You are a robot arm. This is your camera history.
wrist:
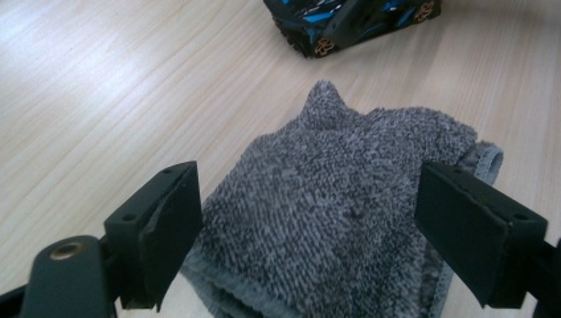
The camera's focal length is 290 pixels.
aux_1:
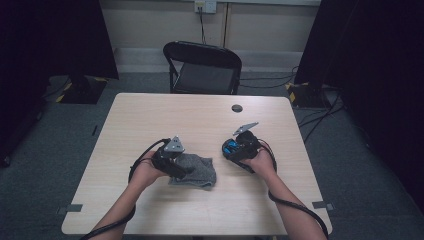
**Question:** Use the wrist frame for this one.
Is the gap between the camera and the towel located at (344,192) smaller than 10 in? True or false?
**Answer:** True

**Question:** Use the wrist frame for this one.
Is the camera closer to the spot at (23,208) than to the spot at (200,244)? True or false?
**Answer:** False

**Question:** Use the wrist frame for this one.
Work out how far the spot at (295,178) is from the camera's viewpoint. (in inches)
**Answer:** ~4.9 in

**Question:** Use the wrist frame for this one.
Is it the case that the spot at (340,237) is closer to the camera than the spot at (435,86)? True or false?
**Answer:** True

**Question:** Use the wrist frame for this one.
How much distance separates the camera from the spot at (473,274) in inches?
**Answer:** ~2.8 in

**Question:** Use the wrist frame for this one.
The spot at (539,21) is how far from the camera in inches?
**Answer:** ~9.3 in

